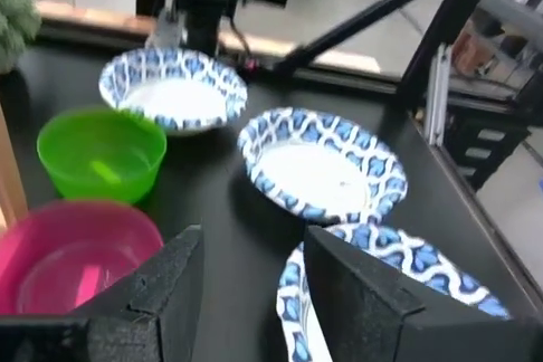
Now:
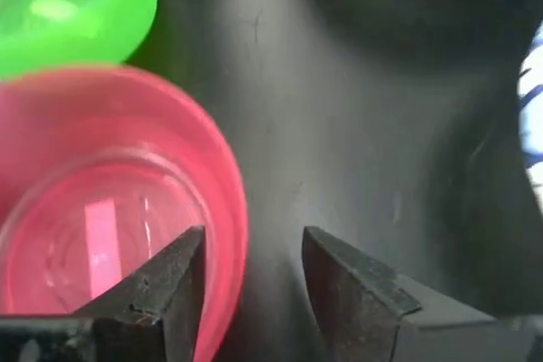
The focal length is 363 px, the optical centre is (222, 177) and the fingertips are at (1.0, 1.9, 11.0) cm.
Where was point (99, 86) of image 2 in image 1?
[119, 214]
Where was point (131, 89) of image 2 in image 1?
[132, 219]
